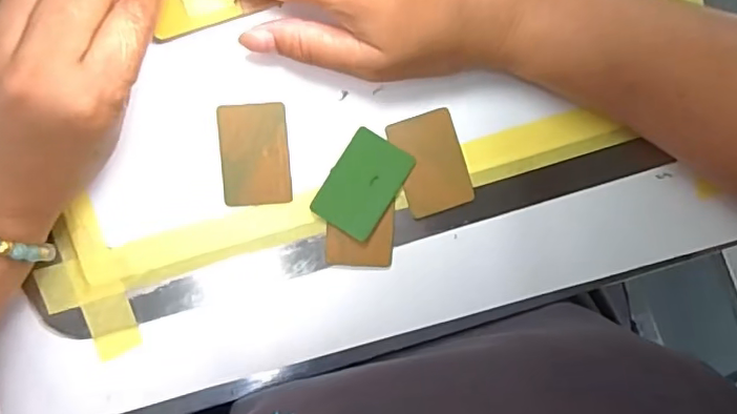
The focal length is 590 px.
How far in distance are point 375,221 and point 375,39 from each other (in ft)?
0.309

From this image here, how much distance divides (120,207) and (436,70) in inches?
6.87

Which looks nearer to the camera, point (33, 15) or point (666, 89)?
point (33, 15)

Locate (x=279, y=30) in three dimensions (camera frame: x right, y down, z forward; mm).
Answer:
(-41, -82, 272)

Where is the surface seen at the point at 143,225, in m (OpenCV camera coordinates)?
(-0.117, 0.010, 0.304)

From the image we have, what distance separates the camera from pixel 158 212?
304 mm

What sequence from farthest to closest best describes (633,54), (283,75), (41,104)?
(283,75) → (633,54) → (41,104)

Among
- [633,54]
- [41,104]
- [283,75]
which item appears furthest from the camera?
[283,75]

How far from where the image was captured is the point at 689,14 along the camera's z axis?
258 millimetres

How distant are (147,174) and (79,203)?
37 millimetres

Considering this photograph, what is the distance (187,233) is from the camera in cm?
30.6

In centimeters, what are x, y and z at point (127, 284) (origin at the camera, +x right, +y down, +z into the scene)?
(-12.6, 4.0, 30.6)

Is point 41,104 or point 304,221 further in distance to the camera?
point 304,221

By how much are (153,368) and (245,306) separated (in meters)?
0.059

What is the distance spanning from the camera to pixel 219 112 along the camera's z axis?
29.9 centimetres

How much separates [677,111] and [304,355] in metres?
0.220

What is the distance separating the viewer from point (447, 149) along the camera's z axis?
12.17 inches

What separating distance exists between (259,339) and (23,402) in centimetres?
12.9

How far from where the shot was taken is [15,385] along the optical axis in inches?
12.27

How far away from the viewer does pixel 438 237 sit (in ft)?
1.040

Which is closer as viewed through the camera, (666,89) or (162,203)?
(666,89)

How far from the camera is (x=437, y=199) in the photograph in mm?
311

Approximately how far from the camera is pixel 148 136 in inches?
11.80
